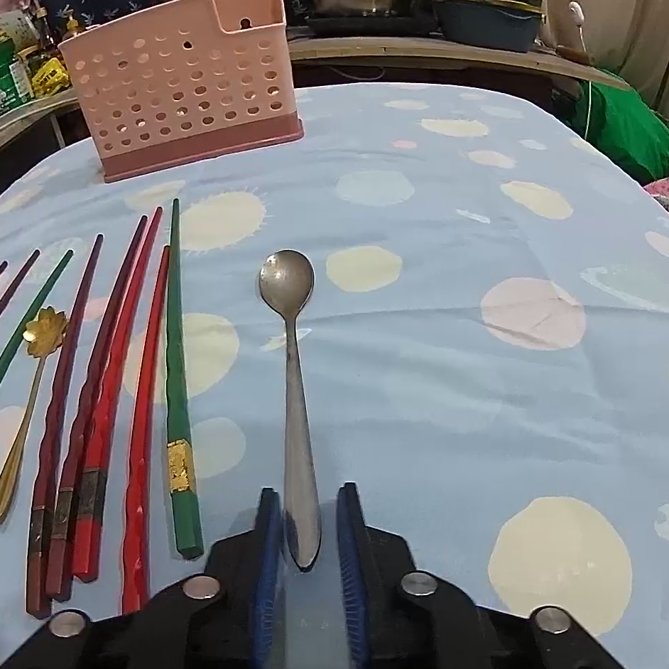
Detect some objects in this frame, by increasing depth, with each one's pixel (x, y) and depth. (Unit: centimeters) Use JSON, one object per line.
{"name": "red chopstick", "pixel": [37, 602], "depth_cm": 11.2}
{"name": "red chopstick", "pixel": [134, 591], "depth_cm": 11.5}
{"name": "red chopstick", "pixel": [57, 581], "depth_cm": 11.6}
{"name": "green chopstick", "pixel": [188, 541], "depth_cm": 12.3}
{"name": "red chopstick", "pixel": [88, 520], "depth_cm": 13.0}
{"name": "silver metal spoon", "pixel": [286, 277], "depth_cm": 18.9}

